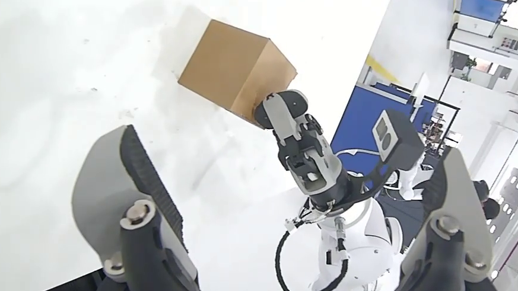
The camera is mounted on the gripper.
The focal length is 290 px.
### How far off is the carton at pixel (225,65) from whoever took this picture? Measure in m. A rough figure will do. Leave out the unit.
0.29

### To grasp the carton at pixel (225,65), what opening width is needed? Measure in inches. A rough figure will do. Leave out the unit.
4

